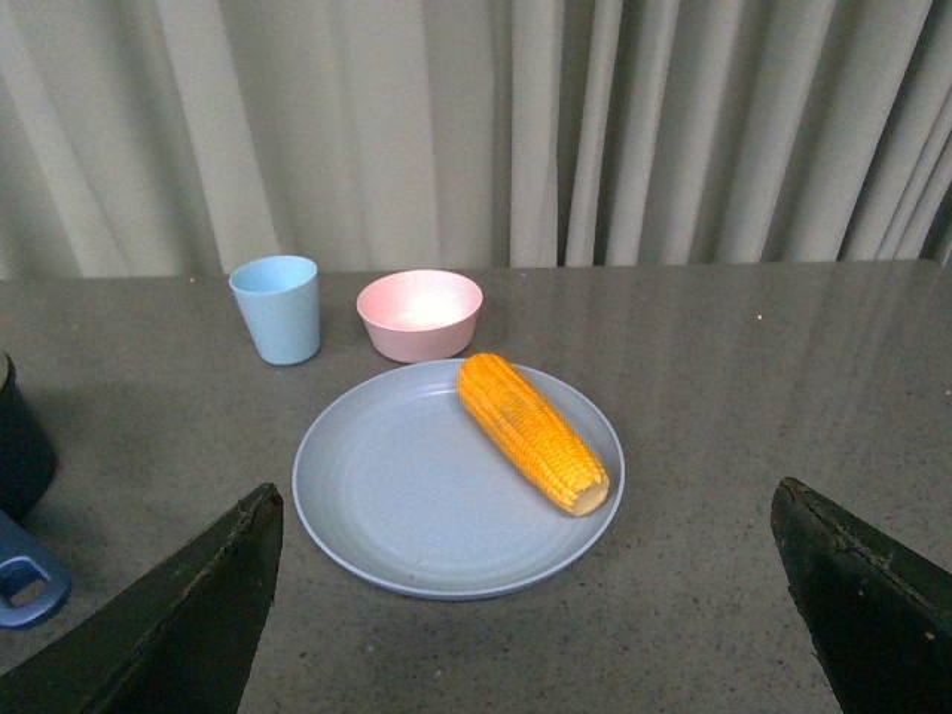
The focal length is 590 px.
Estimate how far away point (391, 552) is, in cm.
37.4
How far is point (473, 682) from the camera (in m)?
0.308
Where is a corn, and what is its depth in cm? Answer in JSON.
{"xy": [521, 420], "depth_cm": 41.7}
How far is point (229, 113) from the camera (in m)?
0.623
